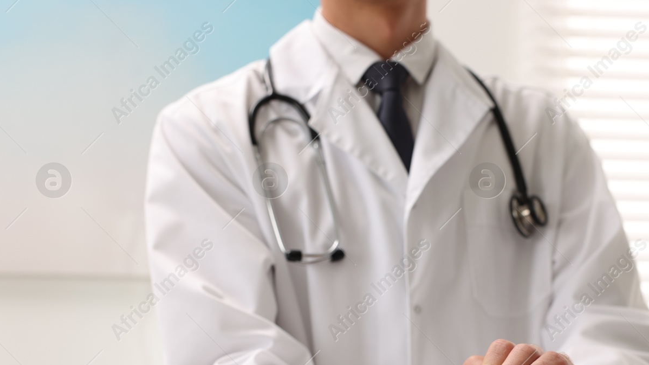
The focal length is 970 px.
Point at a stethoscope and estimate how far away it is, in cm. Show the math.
Pixel: (269, 180)
Edge pixels: (256, 162), (539, 199)
Size in the image = sqrt((539 - 256)^2 + (199 - 162)^2) = 285 px
Physical size: about 33.0 cm
Distance = focal length * physical size / size in the image = 970 * 33.0 / 285 = 112.3 cm
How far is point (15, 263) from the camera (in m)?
1.56
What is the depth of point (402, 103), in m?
1.17
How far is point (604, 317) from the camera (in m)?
1.11
